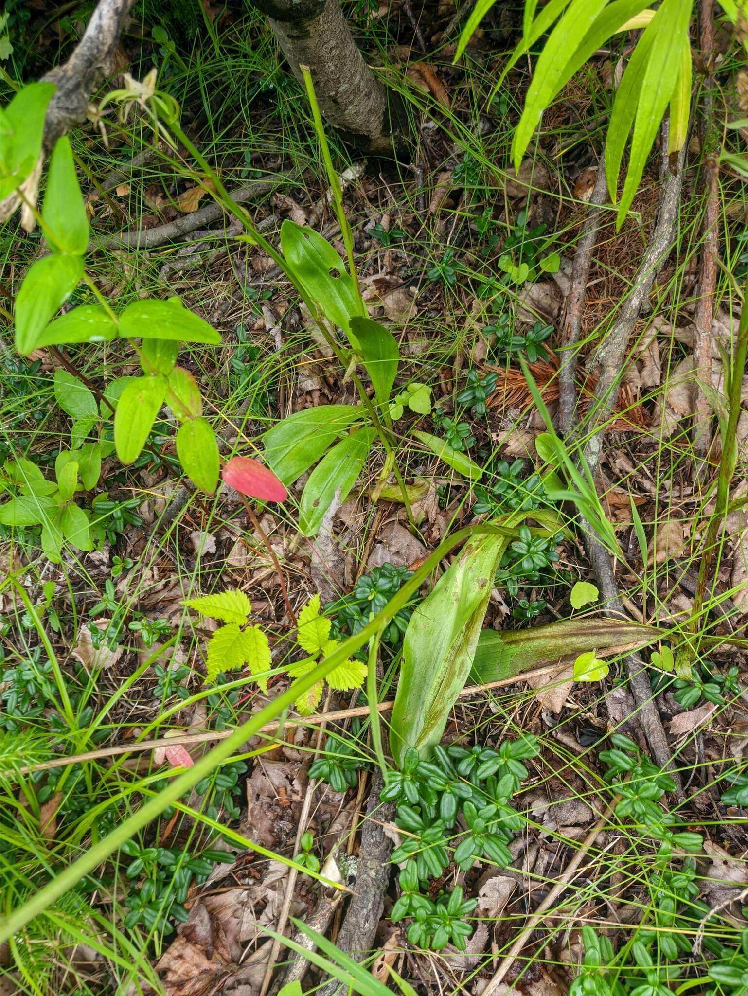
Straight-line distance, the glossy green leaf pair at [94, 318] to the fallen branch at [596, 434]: 324 mm.
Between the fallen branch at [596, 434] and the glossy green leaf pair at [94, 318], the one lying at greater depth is the fallen branch.
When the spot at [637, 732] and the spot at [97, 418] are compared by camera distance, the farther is the spot at [97, 418].
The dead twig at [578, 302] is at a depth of 528 mm.
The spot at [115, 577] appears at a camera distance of 561 mm.
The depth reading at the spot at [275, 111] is 613 mm.
